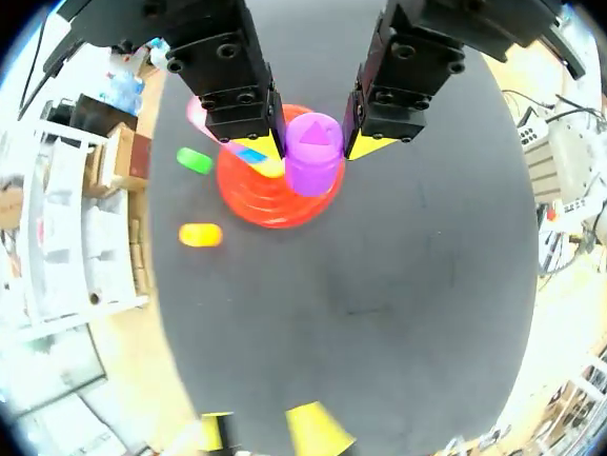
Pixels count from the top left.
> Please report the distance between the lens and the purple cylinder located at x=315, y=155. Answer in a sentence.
It's about 4.0 inches away.
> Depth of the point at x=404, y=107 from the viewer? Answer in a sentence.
I'd say 2.7 inches.
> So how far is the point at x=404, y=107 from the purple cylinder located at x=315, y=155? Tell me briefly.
1.9 inches or so.
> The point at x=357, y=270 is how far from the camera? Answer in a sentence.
Its depth is about 10.5 inches.
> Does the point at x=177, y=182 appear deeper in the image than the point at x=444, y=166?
Yes.
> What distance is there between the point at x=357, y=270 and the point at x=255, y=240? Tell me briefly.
Best guess: 5.5 inches.
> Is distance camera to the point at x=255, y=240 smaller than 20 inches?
Yes.
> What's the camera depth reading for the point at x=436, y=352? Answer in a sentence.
The camera is 9.3 inches from the point at x=436, y=352.
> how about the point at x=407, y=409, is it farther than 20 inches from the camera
No.
